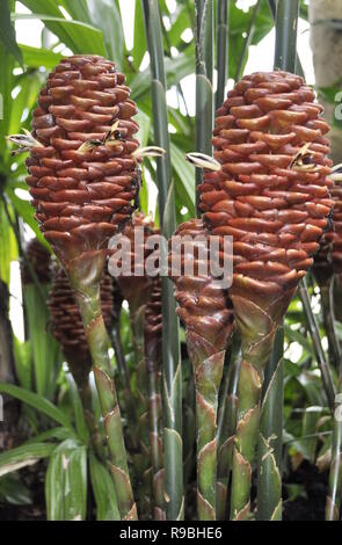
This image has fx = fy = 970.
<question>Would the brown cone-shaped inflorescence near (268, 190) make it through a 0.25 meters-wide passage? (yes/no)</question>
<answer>yes</answer>
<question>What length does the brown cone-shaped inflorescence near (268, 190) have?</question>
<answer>0.21 meters</answer>
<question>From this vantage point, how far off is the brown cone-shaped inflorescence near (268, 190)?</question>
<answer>0.79 meters</answer>
